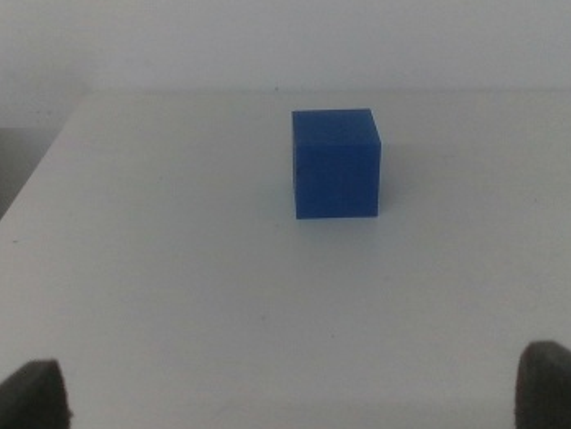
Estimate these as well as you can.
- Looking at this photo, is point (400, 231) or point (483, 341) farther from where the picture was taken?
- point (400, 231)
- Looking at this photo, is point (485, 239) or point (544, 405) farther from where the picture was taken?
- point (485, 239)
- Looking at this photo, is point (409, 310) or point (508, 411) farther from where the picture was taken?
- point (409, 310)
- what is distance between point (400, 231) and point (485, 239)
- 5cm
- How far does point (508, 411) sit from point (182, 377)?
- 15cm
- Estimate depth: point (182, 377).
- 34cm
